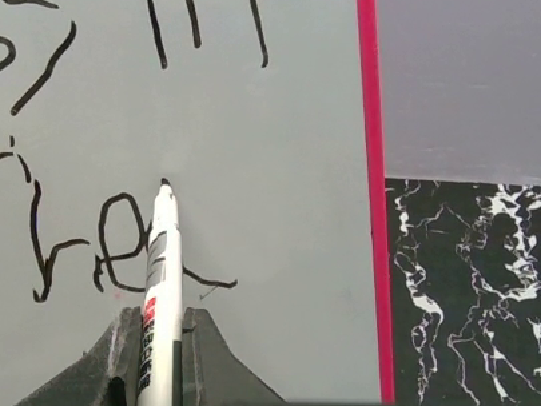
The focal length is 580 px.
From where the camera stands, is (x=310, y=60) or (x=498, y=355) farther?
(x=498, y=355)

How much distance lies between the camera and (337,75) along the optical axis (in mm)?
198

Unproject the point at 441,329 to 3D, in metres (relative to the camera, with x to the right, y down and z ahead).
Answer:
(0.141, 0.106, 0.499)

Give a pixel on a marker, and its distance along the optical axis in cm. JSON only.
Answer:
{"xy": [160, 247], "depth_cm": 16.5}

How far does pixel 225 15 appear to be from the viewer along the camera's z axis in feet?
0.610

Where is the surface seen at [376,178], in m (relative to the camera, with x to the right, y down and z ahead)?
(0.037, -0.008, 0.215)

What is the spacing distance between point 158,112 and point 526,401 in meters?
0.380

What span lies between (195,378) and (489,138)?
22.79 inches

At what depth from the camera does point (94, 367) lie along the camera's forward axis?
0.094 m

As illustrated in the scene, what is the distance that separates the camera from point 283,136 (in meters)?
0.204

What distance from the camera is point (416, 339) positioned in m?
0.492

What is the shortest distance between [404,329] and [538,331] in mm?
104

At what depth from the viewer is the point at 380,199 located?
0.219 meters

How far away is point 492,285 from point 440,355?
0.093 m

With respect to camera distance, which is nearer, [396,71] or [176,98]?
[176,98]

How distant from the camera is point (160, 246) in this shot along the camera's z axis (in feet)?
0.546

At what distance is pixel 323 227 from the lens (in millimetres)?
220
